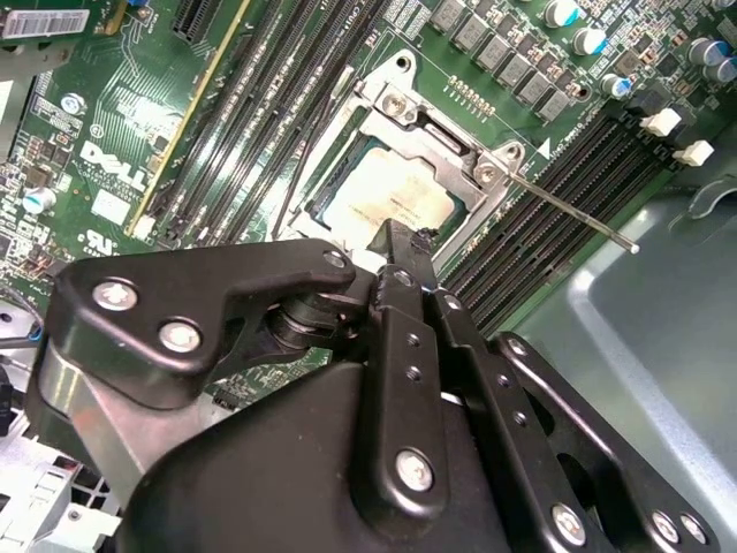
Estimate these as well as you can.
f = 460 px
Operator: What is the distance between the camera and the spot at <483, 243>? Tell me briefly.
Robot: Maybe 7.9 inches.
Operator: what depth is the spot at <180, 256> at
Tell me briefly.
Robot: Estimated at 3.3 inches.
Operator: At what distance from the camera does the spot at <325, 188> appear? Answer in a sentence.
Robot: It's about 7.2 inches away.
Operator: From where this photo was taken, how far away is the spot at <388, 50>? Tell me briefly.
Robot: About 6.4 inches.
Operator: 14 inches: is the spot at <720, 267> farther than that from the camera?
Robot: No.
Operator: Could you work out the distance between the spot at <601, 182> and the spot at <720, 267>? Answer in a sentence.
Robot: That's roughly 2.1 inches.
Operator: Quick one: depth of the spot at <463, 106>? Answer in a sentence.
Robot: I'd say 6.8 inches.
